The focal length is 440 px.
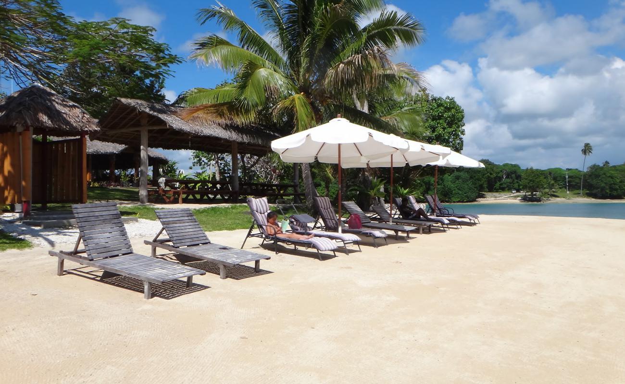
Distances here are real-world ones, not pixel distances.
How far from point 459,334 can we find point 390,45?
35.6ft

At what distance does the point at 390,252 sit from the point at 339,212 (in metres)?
1.44

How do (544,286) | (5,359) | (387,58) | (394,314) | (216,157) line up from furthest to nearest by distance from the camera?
(216,157) > (387,58) > (544,286) > (394,314) > (5,359)

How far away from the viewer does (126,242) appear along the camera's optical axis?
552cm

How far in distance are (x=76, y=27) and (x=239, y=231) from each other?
8.71 metres

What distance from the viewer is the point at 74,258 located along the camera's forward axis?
5113 mm

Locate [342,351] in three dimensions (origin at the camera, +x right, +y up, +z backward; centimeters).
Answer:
(21, -115, -317)

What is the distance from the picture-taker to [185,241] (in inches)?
236

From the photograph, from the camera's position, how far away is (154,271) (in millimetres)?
4602

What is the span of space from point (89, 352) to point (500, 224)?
1169cm

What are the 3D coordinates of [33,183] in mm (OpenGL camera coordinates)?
(-6941, 210, -10914)

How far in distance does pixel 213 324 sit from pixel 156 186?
46.2 feet

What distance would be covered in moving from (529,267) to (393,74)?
814 cm

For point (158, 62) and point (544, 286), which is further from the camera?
point (158, 62)

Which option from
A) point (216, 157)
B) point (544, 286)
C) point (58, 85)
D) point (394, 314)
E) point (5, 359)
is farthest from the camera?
point (216, 157)

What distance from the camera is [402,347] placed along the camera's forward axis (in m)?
3.25

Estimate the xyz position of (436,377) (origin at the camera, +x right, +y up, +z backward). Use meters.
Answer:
(0.79, -1.18, -2.79)

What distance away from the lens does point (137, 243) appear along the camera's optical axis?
25.7 feet

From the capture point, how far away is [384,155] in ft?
31.3

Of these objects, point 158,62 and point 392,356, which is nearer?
point 392,356

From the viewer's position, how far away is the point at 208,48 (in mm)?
12805

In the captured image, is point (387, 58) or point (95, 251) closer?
point (95, 251)

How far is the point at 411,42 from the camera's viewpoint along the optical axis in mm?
12695
